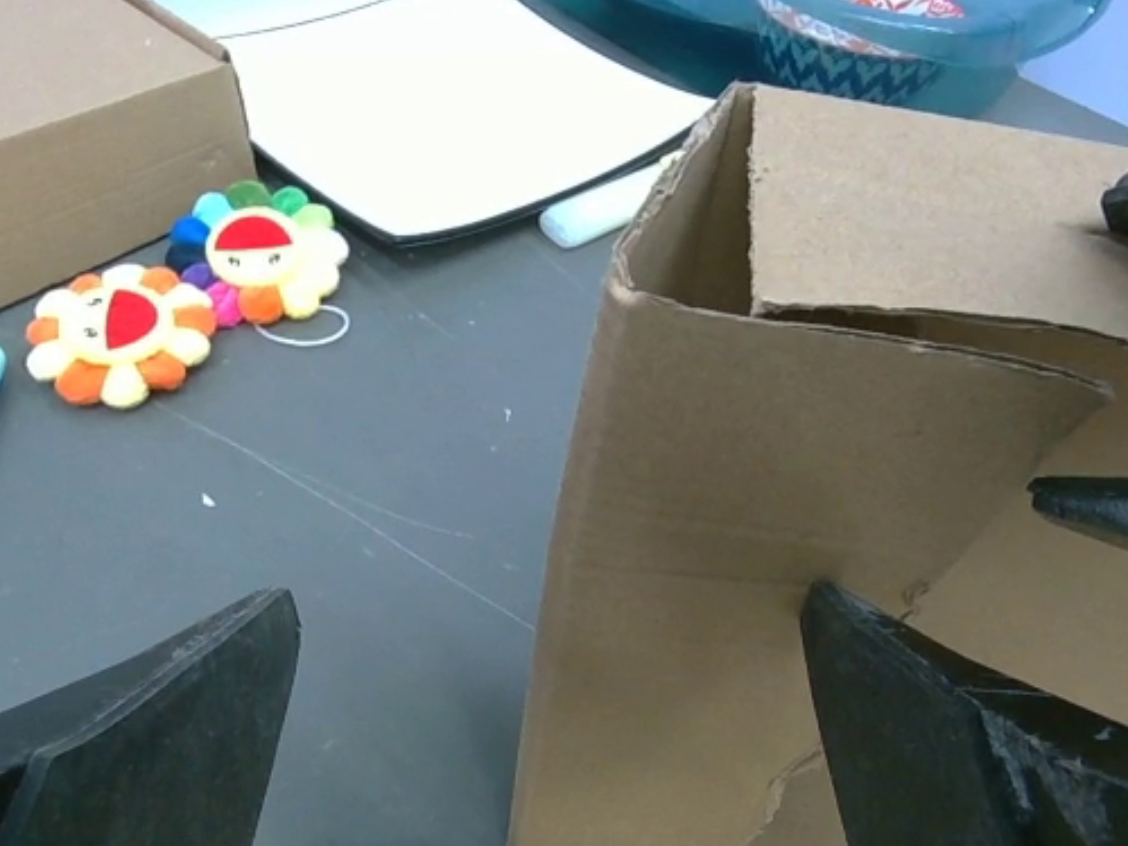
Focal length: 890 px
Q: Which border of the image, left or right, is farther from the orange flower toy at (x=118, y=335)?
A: right
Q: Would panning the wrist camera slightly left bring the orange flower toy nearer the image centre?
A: yes
